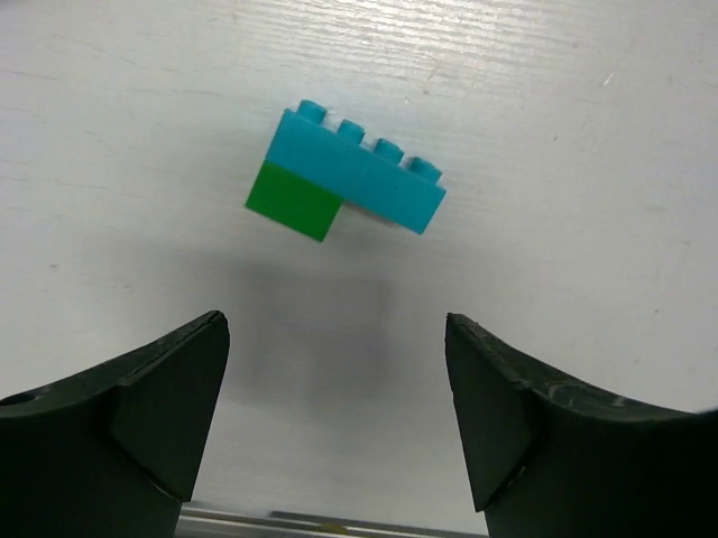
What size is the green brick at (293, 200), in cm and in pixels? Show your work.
Real span ≈ 3.0 cm
Endpoints: (255, 183), (332, 219)
Apparent span = √((332 - 255)² + (219 - 183)²) = 85 px
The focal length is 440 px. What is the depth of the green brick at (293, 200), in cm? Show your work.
Depth = focal length · real span / apparent span = 440 · 3.0 / 85 = 15.5 cm
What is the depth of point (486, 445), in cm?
10.2
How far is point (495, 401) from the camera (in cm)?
9.6
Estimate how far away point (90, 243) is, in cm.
19.9
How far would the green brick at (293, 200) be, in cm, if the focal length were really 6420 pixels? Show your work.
Depth = focal length · real span / apparent span = 6420 · 3.0 / 85 = 226.6 cm
